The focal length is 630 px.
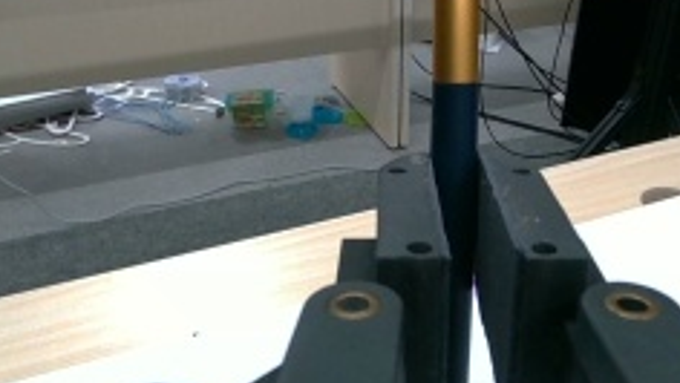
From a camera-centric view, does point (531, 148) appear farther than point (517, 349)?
Yes

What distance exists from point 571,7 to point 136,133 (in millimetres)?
1360

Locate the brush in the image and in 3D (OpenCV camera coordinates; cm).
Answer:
(456, 21), at (2.0, -2.9, 10.5)

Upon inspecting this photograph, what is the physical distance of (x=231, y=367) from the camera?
12.84 inches

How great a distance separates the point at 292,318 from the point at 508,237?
282 mm

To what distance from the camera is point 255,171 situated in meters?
1.751

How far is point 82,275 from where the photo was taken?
1.414m

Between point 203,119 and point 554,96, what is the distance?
1.104 m

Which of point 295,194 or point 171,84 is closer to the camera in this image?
point 295,194

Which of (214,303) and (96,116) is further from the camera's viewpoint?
(96,116)

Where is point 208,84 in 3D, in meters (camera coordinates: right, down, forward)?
(-0.461, -0.382, 2.268)

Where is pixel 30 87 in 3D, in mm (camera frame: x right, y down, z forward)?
(-691, -235, 1467)

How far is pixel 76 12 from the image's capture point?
4.594 ft

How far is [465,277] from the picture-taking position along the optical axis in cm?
11.4

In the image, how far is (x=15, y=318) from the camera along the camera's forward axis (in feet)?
1.277

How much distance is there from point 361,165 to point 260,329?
1.432 meters

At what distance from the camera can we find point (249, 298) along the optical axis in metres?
0.389

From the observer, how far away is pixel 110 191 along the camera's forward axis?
169.0cm
